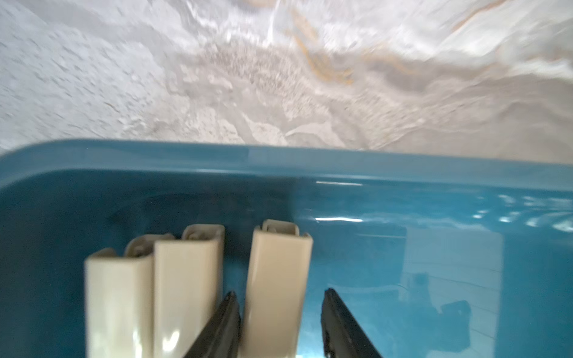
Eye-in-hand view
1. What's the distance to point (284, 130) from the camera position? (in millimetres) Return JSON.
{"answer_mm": 121}
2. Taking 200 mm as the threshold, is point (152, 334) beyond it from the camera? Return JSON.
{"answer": false}
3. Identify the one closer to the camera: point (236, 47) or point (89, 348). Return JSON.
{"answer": "point (89, 348)"}
